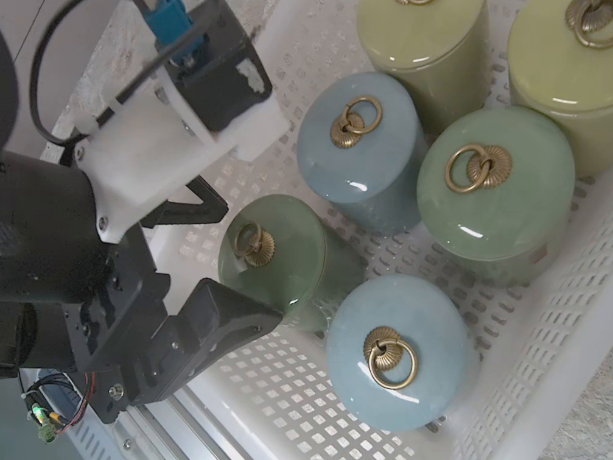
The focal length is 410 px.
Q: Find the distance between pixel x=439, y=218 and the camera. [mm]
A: Looks like 223 mm.
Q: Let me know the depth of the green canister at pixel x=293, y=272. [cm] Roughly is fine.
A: It's roughly 26 cm from the lens.
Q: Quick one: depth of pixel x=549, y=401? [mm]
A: The depth is 166 mm.
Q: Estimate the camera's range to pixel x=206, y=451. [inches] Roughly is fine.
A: It's about 15 in away.
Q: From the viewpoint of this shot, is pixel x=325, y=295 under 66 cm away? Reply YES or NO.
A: YES.
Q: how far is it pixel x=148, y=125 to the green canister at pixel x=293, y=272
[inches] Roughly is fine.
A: roughly 4 in
